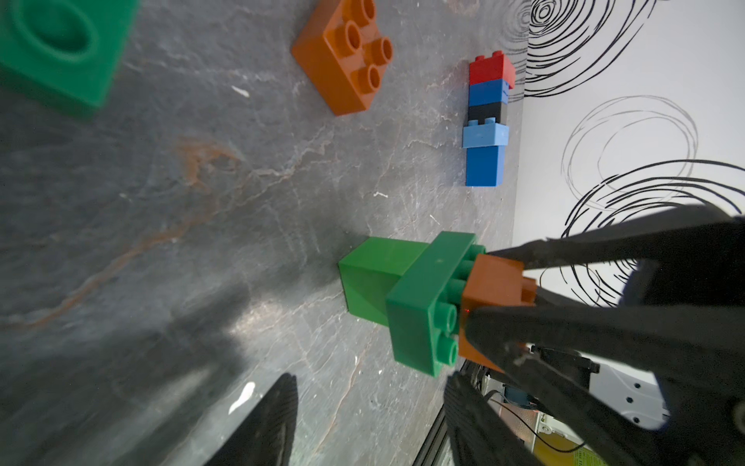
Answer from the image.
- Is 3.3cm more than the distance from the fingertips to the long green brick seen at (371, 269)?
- no
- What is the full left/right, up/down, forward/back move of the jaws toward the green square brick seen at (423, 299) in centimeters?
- right 1.9cm / up 2.5cm / forward 1.3cm
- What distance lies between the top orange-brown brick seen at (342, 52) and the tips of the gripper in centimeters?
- 11.5cm
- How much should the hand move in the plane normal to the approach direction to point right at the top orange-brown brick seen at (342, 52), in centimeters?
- left 1.0cm / up 10.1cm
